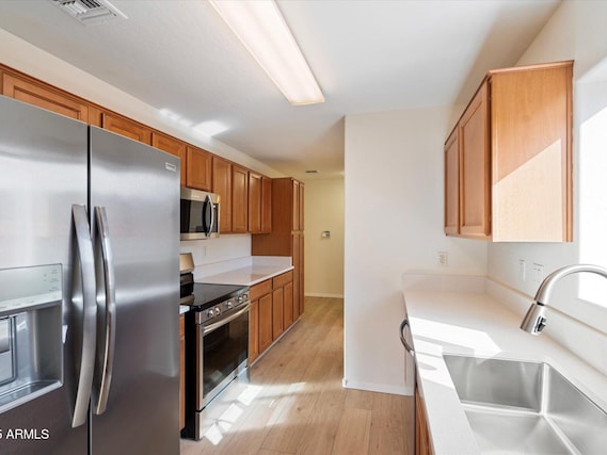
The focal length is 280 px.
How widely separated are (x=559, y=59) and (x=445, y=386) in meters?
1.56

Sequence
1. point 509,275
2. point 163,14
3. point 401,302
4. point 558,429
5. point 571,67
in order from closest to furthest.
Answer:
point 558,429
point 571,67
point 163,14
point 509,275
point 401,302

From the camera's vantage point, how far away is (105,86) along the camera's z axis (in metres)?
2.06

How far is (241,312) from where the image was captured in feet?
8.17

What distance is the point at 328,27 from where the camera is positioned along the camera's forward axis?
4.81 ft

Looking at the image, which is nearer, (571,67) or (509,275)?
(571,67)

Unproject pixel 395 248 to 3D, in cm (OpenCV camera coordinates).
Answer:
(82, 19, 247)

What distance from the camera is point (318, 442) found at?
1872mm

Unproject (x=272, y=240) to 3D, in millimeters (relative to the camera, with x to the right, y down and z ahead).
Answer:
(-439, 186, 4125)

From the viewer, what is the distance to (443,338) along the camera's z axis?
1.34 m

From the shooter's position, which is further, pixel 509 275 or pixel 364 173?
pixel 364 173

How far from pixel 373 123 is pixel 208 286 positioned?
2.10 meters

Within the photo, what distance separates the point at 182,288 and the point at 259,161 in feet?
8.23

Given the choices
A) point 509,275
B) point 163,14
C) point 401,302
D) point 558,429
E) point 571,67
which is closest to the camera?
point 558,429

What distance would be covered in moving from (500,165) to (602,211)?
0.42 meters

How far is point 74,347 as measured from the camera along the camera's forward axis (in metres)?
0.95

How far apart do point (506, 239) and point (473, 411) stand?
73 centimetres

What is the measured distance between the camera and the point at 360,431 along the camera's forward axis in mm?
1981

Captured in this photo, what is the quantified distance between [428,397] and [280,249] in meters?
3.31

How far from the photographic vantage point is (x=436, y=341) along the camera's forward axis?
4.28 ft

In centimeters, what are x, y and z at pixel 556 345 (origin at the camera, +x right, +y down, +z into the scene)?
(115, 54, 124)

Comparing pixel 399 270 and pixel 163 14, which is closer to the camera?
pixel 163 14

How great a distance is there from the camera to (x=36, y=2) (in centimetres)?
133
